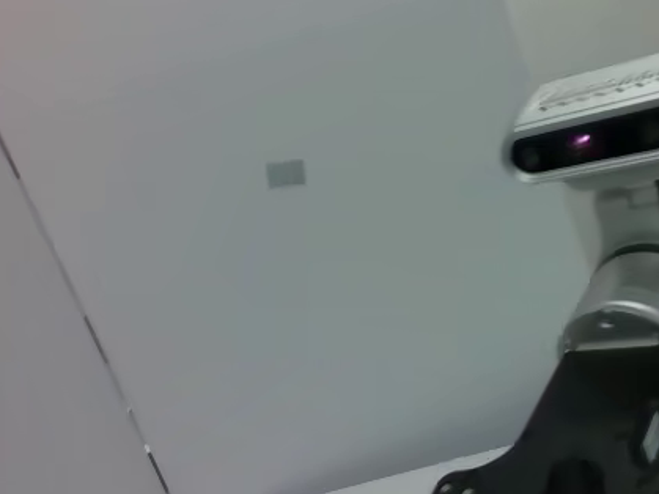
<question>Determine the distance from point (77, 299) to point (581, 279). Give it in centimetres.</question>
<answer>About 40.8 centimeters, straight-line.</answer>
<question>Determine the distance from point (390, 194) to point (51, 254). Give it in centimetres.</question>
<answer>About 27.6 centimeters, straight-line.</answer>
<question>Determine the distance from point (416, 79) to point (36, 359). Give it in centimetres.</question>
<answer>About 35.2 centimeters, straight-line.</answer>
<question>What distance separates point (77, 299) from the camera in centimetres?</question>
<answer>Roughly 79.1 centimeters.</answer>
<question>How far does point (371, 468) lie from the point of view of this shot in centimetres?</question>
<answer>I'd estimate 82.5 centimeters.</answer>
<question>does the camera sit more than 30 centimeters from point (416, 79)
(Y/N)</question>
<answer>Y</answer>
<question>How far does point (51, 254) lie from the point of view of this shot in centimetres?</question>
<answer>Depth: 77.6 centimeters.</answer>
<question>From the viewpoint of this shot, is point (390, 194) under 140 centimeters away? (Y/N)</question>
<answer>Y</answer>
